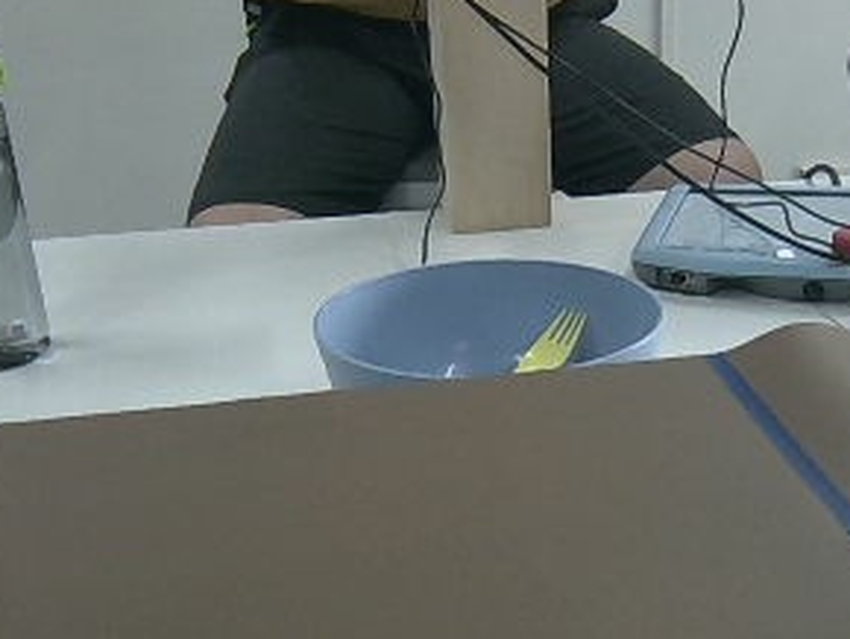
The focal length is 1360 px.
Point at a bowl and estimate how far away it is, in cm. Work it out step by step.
Position in the image: (444, 320)
Opposite edges: (314, 332), (659, 304)
Apparent size = √((659 - 314)² + (332 - 304)²) = 346 px
Real size ≈ 19.6 cm
Depth = focal length · real size / apparent size = 1360 · 19.6 / 346 = 77.0 cm
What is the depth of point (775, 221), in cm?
112.9
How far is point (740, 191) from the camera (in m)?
1.217
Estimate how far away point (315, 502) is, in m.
0.554
